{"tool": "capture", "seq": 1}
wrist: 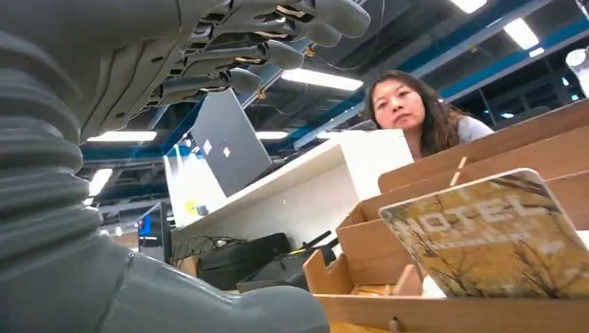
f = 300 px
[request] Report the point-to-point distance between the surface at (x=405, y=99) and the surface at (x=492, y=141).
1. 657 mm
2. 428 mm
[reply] 1
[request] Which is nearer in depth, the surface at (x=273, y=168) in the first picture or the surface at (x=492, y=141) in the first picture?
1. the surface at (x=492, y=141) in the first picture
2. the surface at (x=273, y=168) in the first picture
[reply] 1
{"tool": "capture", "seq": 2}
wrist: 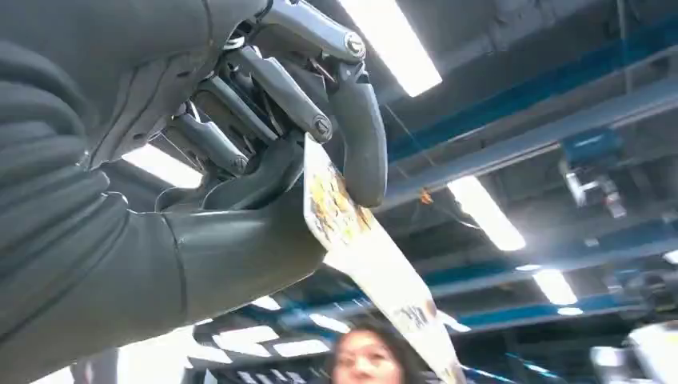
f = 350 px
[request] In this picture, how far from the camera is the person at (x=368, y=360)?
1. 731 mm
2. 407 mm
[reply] 1
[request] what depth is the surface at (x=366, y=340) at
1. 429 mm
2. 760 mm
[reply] 2
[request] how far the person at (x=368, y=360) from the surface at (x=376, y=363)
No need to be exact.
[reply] 19 mm
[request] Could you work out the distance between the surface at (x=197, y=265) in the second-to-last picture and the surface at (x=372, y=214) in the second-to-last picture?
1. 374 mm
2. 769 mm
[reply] 2
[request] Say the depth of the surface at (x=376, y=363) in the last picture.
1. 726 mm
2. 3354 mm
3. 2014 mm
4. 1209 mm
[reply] 1
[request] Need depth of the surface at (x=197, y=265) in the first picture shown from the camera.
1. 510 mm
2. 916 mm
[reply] 2
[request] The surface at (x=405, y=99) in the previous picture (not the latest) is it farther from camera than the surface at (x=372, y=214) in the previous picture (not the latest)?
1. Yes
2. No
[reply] 1
